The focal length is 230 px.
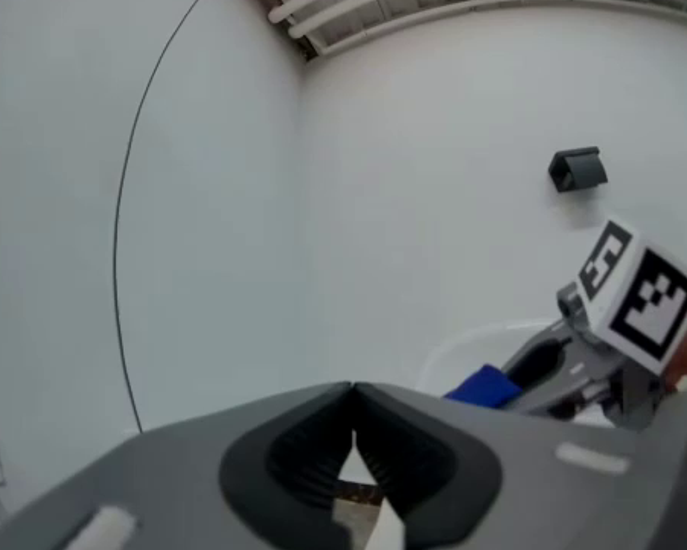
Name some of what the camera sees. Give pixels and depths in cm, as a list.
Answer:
- cloth [482, 384]: 17.3 cm

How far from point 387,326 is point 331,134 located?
1.039 meters

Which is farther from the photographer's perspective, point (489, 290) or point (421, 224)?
point (421, 224)

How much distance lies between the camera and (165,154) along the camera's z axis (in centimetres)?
49.2

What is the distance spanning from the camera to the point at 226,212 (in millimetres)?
677

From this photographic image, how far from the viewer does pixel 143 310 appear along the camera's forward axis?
0.415m

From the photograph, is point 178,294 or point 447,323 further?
point 447,323

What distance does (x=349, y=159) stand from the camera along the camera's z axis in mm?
1063

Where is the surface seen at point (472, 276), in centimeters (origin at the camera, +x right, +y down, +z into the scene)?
(47.0, 0.7, 77.1)

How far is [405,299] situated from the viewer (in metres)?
0.853

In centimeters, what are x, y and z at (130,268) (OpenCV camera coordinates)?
(-47.0, -1.1, 40.0)

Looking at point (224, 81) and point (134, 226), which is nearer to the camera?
point (134, 226)

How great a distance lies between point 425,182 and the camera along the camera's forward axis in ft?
2.936

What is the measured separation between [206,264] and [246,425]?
63.3cm

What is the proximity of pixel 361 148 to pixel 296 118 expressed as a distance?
0.519 metres

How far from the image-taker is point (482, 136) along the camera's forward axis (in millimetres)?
822

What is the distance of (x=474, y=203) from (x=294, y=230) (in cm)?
76.8

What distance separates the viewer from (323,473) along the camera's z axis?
8.0 cm
